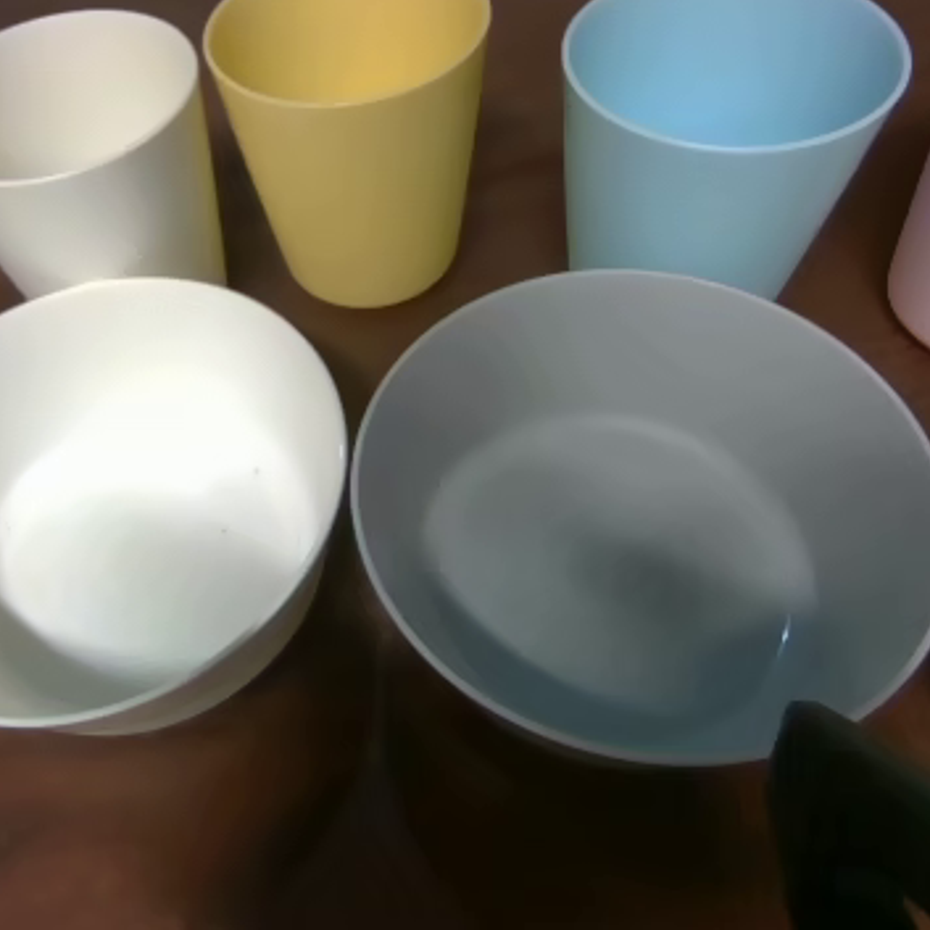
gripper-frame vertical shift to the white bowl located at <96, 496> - down: 0.04 m
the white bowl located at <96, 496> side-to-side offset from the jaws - left: 0.07 m
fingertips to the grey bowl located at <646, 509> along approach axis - 0.13 m
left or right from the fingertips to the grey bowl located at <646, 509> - right
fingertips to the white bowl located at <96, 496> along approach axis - 0.15 m
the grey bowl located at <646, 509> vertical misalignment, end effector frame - down: 0.04 m
